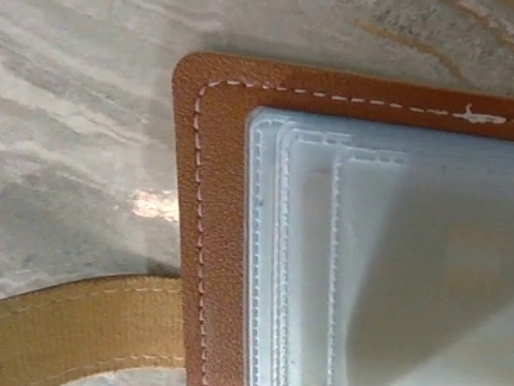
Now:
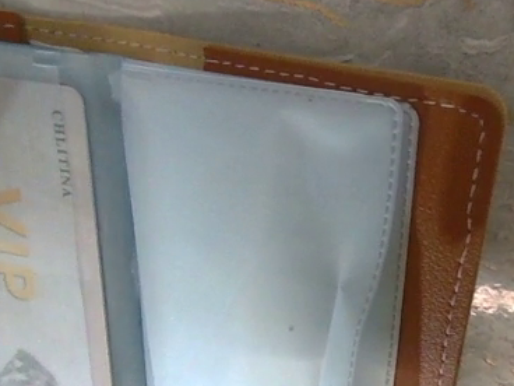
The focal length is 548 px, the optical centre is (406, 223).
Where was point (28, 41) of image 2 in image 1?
moved
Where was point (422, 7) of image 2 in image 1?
out of view
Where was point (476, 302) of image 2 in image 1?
out of view
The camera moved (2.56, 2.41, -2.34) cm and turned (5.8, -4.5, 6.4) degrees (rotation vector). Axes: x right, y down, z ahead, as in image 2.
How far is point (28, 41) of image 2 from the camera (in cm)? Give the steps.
Match in image 1: it moved, so can't triangulate
Depth: about 11.0 cm
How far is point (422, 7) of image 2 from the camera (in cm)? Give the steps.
Match in image 1: out of view, so can't triangulate
Depth: about 10.3 cm
